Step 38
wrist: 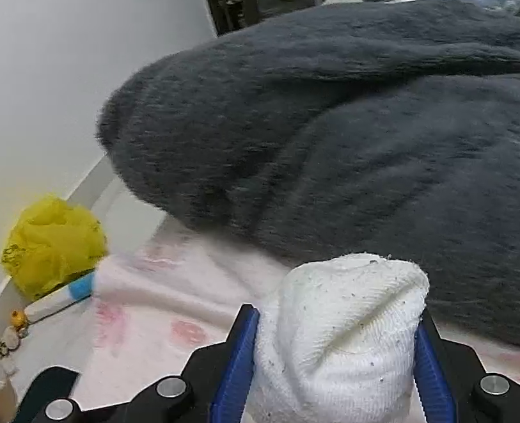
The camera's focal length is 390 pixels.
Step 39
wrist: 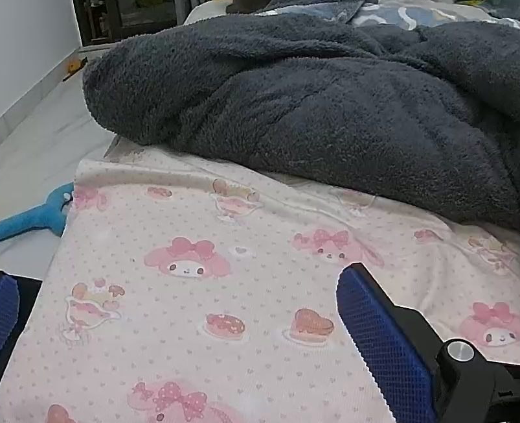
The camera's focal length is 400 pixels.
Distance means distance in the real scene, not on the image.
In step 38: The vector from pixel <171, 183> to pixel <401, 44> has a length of 19 centimeters.
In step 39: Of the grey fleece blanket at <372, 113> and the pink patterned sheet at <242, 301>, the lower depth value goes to the pink patterned sheet.
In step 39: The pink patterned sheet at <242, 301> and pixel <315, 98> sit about 24 centimeters from each other.
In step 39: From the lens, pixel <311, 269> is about 33 centimeters away.
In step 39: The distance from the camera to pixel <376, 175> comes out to 39 centimeters.
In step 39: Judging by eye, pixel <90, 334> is 27 centimeters from the camera.
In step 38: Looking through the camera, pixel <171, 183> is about 28 centimeters away.
